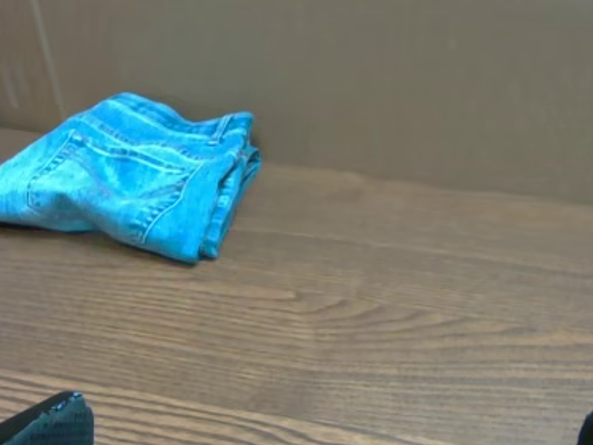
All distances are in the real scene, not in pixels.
Prompt: Calculate the distance from pixel [573, 382] to pixel [143, 156]. A rough figure will do. Spell it out.
Response: forty-one centimetres

Prompt: Pixel [143, 156] vs pixel [573, 382]: is the first one farther from the camera? Yes or no?
Response: yes

Prompt: Hey, which is nearer the camera, pixel [194, 275] or pixel [282, 352]?
Response: pixel [282, 352]

Prompt: How far off is pixel [194, 164] from pixel [282, 352]? A rough figure will do. Spell it out.
Response: twenty-two centimetres

Prompt: Pixel [194, 164] is how far from the camera? A rough figure will do. Spell it out.
Response: forty-nine centimetres

Prompt: How much is the distance from pixel [93, 147] to pixel [194, 275]? A rough figure will do. Spell it out.
Response: seventeen centimetres

Prompt: does pixel [93, 147] sit further than 30 centimetres away from the lens
Yes or no?
Response: yes

Prompt: Taking 100 centimetres as the threshold, is pixel [452, 65] beyond it from the camera? Yes or no?
Response: no

